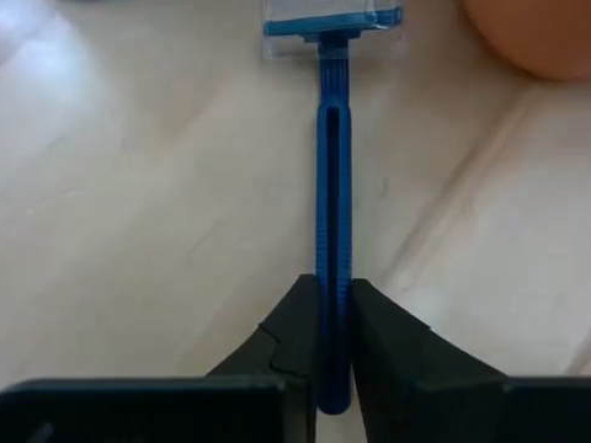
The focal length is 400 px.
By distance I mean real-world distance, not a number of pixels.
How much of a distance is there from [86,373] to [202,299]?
0.038 metres

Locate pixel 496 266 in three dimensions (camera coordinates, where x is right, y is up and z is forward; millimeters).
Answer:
(58, -13, 115)

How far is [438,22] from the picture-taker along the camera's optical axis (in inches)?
5.23

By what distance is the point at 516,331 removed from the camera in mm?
111

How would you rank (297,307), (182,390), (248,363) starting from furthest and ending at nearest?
(297,307) > (248,363) > (182,390)

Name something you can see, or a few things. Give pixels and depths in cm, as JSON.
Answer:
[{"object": "blue plastic razor", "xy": [331, 186], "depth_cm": 10.8}]

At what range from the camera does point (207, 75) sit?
13.1 cm

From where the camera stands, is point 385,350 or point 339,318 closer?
point 385,350

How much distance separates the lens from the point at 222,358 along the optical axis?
112mm

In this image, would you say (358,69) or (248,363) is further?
(358,69)

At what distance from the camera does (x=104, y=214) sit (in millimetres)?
122

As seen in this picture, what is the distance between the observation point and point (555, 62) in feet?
0.367

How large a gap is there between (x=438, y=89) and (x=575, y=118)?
1.70 inches

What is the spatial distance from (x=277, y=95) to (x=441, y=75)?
0.053 m

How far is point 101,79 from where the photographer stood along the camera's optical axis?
5.19 inches

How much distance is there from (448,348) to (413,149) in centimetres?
7.2

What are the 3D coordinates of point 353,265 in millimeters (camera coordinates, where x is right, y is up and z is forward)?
(17, -13, 116)

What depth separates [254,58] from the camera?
0.132 meters
